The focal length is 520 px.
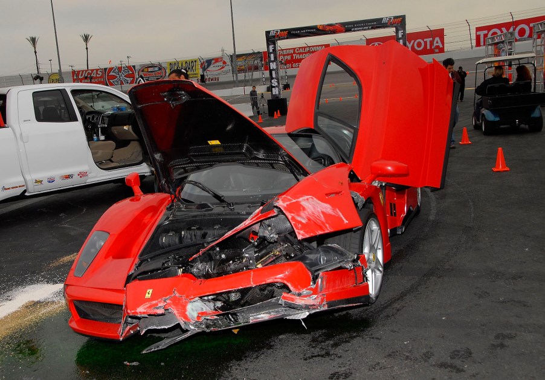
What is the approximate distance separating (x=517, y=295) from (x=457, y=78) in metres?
10.0

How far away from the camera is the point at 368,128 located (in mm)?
4855

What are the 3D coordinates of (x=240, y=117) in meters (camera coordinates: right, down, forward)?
(-0.26, -0.59, 4.21)

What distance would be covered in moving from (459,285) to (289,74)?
4266 centimetres

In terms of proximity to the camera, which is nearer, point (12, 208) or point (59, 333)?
point (59, 333)

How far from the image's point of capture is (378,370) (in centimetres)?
320

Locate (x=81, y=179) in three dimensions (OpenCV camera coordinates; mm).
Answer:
(-2927, -158, 7922)

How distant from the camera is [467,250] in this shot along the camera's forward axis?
517cm

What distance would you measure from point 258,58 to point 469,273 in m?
33.9

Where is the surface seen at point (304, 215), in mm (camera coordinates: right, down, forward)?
(215, 169, 3436)

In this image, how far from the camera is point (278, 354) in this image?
3521 mm

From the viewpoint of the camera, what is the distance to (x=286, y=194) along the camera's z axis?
11.7 feet

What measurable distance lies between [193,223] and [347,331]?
1.49m

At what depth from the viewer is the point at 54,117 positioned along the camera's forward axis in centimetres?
779

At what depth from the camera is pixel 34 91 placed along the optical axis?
770 cm

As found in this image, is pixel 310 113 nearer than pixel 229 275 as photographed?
No

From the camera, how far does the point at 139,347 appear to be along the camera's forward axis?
3871mm

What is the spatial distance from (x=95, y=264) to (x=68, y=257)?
8.11ft

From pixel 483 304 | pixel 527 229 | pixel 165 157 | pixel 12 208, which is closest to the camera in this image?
pixel 483 304

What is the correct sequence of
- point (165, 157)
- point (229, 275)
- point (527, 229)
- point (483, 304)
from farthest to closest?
point (527, 229), point (165, 157), point (483, 304), point (229, 275)

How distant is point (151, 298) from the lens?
3.24 metres

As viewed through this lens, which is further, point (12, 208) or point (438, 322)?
point (12, 208)

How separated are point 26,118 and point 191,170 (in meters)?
4.00
